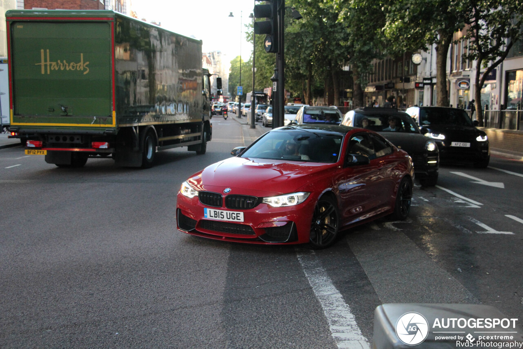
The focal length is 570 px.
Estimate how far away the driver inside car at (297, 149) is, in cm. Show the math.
Endpoints: (283, 156), (308, 156)
True span ~ 32.7 cm
Span in the image = 308 - 283 = 25 px
Depth = focal length * true span / span in the image = 570 * 32.7 / 25 = 745.6 cm
